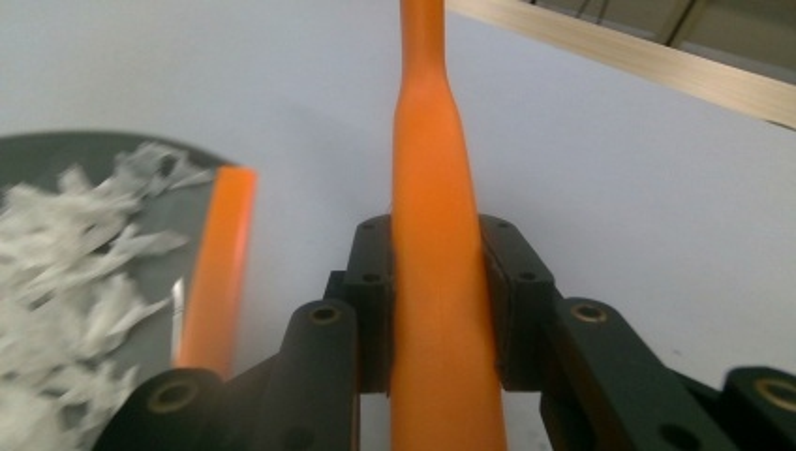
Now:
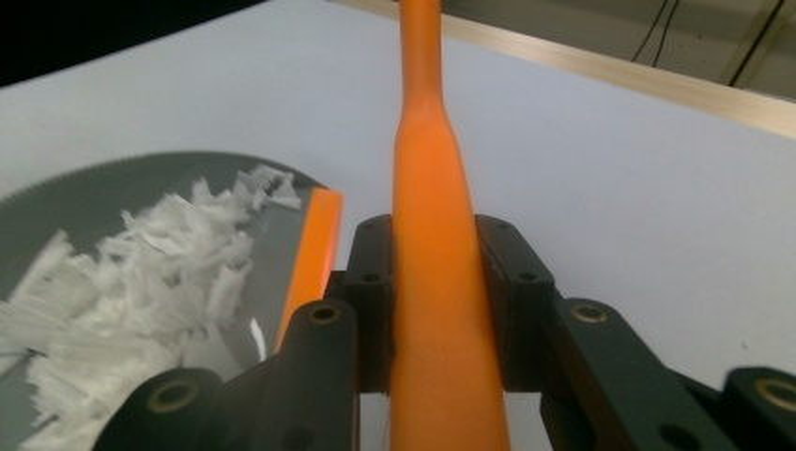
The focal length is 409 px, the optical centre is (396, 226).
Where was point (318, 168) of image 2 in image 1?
[225, 144]
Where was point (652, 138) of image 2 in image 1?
[596, 108]
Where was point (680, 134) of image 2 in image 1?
[624, 104]
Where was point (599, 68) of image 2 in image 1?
[546, 24]
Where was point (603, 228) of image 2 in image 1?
[542, 214]
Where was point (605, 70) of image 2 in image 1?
[552, 26]
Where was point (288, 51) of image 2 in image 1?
out of view
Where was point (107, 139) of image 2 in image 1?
out of view
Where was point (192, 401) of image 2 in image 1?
on the gripper
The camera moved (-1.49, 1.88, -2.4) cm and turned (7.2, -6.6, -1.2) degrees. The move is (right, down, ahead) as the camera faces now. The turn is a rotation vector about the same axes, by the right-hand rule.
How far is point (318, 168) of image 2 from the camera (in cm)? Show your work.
Match in image 1: (225, 144)
Lens distortion: small
With the camera's turn undone = (225, 144) rotated by (-7.2, 6.6, 1.2) degrees = (282, 196)
Shift in x = 282 - 318 = -36 px
Pixels from centre = 282 - 396 = -114 px
Depth = (focal length * move right - pixels from centre * move ahead) / shift = (409 * (-1.49) - (-114) * (-2.4)) / (-36) = (-609.41 - 273.6) / (-36) = -883.01 / (-36) = 24.5 cm
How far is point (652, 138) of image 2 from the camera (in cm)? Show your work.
Match in image 1: (596, 108)
Lens distortion: small
With the camera's turn undone = (596, 108) rotated by (-7.2, 6.6, 1.2) degrees = (653, 161)
Shift in y = 161 - 138 = 23 px
Pixels from centre = 161 - 226 = -65 px
Depth = (focal length * move down - pixels from centre * move ahead) / shift = (409 * 1.88 - (-65) * (-2.4)) / 23 = (768.92 - 156) / 23 = 612.92 / 23 = 26.6 cm
